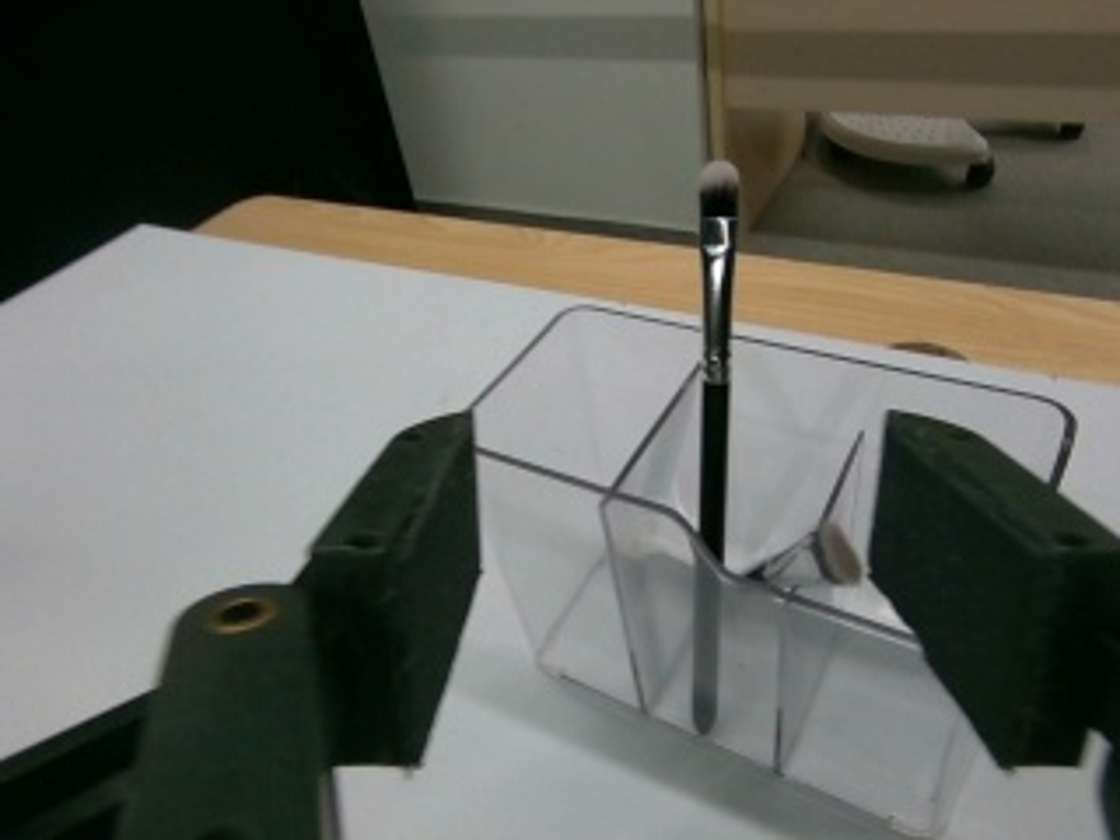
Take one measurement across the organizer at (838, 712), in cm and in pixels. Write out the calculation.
Physical span ~ 11.0 cm
Edge pixels: (678, 726), (796, 352)
Apparent span = sqrt((796 - 678)**2 + (726 - 352)**2) = 392 px
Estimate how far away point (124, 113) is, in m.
1.185
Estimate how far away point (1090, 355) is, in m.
0.353
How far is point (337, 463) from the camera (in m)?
0.333
